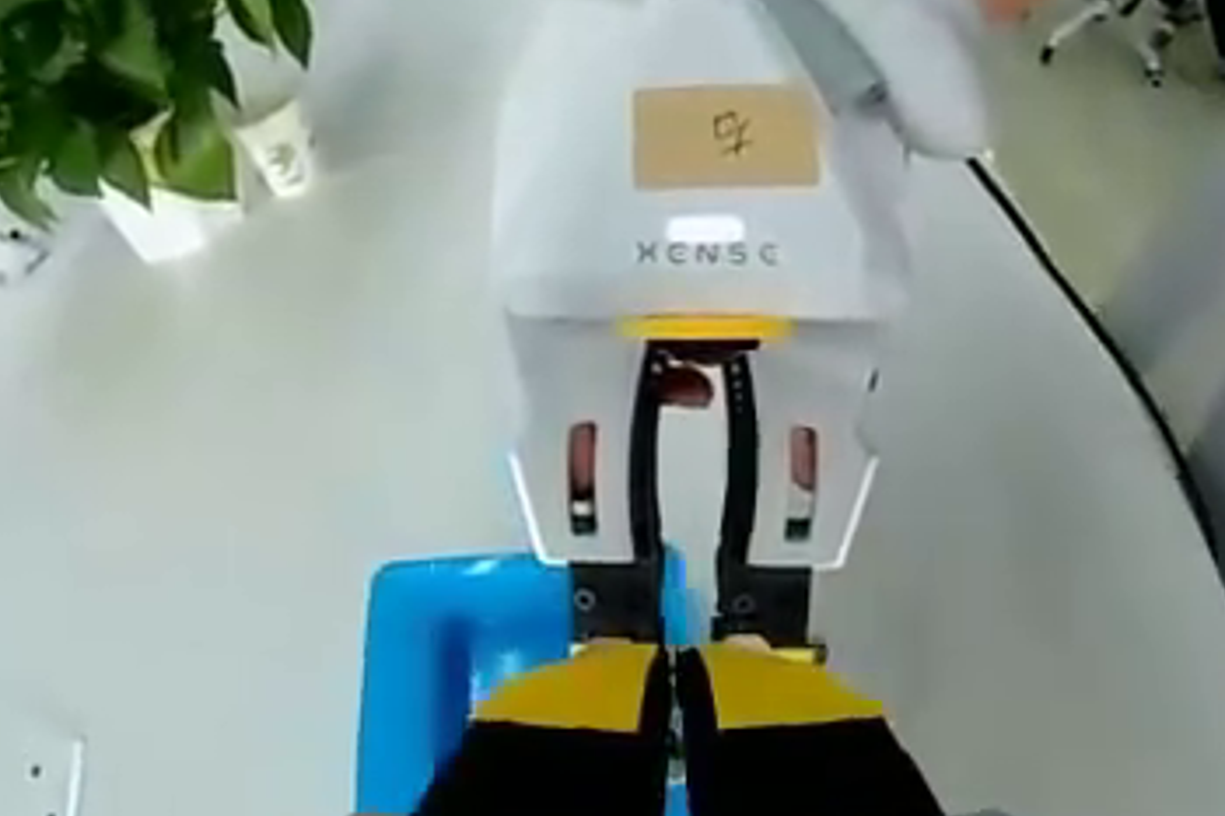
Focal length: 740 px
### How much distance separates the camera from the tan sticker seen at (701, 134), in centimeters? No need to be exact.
10 cm.

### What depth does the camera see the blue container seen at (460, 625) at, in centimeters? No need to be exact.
29 cm.

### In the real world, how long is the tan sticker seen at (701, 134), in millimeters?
25 mm.

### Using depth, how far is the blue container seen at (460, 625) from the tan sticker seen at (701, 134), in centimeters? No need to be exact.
27 cm.

